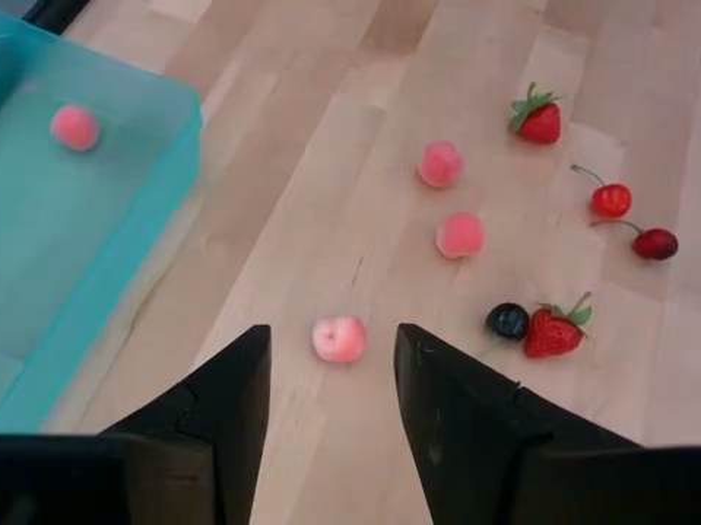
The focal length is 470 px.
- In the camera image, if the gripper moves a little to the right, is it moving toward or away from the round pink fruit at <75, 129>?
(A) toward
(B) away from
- B
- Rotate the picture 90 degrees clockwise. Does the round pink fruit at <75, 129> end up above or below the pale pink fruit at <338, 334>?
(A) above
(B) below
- A
